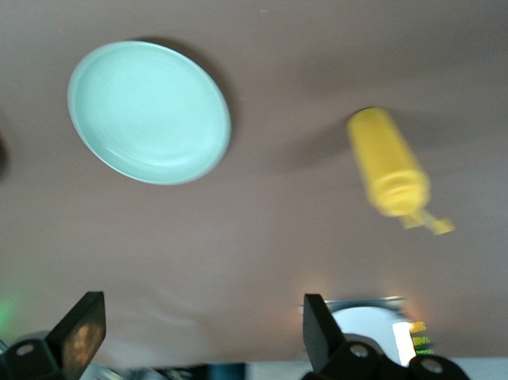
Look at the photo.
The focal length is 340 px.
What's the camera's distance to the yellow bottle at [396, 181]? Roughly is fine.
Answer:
30 centimeters.
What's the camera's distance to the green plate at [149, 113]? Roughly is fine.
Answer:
44 centimeters.
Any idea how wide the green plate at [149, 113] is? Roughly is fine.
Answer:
20 centimeters.
